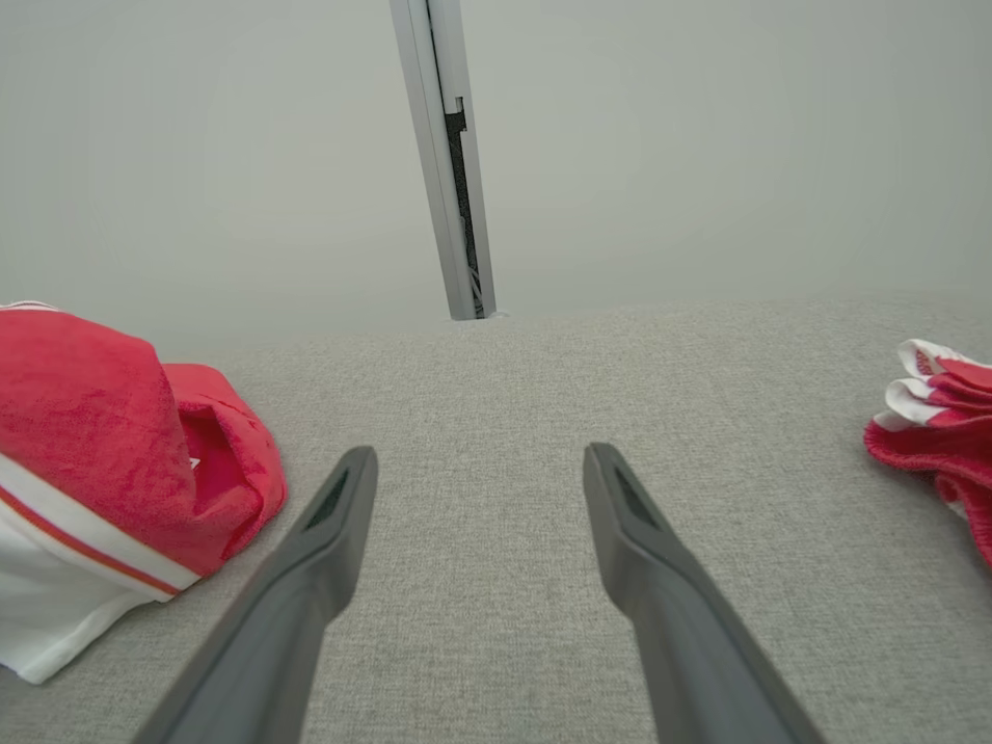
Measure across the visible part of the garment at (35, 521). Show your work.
Actual size ~ 13.4 cm
Edges: (21, 676), (56, 310)
Size in pixels = sqrt((56 - 21)**2 + (676 - 310)**2) = 368 px
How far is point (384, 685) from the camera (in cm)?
16.4
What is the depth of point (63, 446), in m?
0.17
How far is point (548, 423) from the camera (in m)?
0.27
